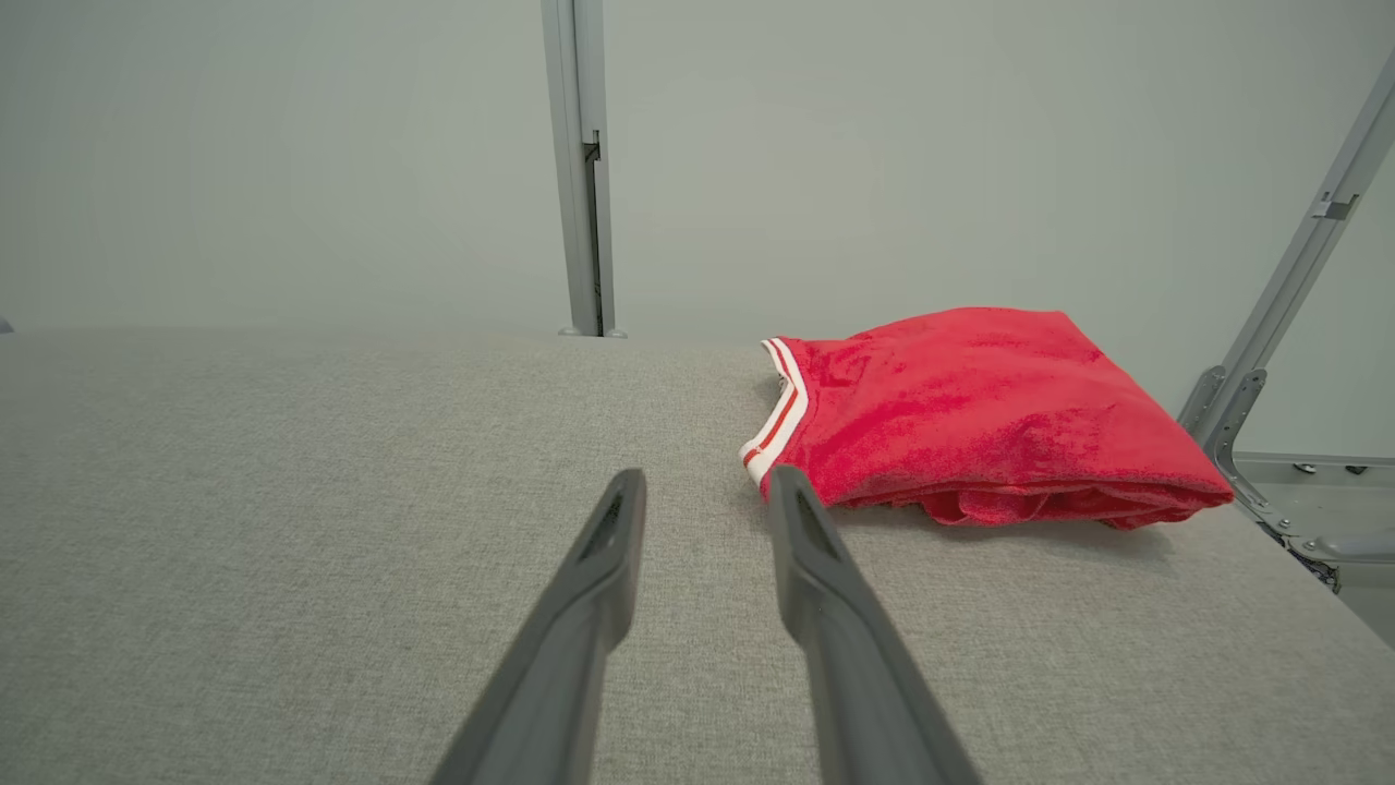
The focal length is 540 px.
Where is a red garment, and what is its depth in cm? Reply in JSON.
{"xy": [961, 412], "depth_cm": 26.3}
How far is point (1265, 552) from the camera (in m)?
0.280
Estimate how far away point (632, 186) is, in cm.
71.1
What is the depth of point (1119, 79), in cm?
62.4
